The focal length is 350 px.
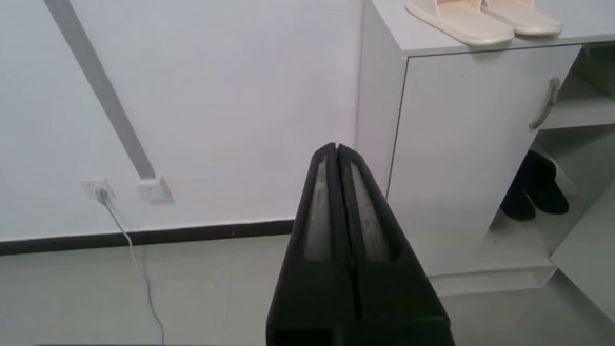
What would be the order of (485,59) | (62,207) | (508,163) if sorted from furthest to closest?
(62,207) > (508,163) > (485,59)

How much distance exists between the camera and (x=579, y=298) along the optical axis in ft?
2.844

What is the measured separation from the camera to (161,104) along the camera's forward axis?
684 millimetres

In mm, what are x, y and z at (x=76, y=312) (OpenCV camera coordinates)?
(-592, 358, 865)

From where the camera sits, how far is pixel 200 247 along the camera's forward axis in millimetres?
974

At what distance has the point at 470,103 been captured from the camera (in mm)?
443

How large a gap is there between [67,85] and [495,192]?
805mm

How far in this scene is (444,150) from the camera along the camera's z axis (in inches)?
19.62

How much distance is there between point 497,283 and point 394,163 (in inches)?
24.41

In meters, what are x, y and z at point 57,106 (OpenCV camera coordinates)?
(-0.496, -0.131, 0.668)

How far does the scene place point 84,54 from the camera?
0.599 m

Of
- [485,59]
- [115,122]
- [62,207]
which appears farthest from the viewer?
[62,207]

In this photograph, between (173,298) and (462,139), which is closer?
(462,139)

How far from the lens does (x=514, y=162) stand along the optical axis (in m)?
0.531

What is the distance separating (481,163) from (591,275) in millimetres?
414

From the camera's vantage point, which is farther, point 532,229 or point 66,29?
point 532,229

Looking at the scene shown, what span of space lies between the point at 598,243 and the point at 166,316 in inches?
38.01

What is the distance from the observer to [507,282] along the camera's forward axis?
2.927 feet

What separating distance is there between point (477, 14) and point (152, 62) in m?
0.539

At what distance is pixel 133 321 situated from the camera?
2.786ft

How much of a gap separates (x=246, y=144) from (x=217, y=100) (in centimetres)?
12.4

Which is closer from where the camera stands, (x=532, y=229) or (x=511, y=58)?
(x=511, y=58)

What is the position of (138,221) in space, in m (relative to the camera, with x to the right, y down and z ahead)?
(-0.457, 0.131, 0.919)
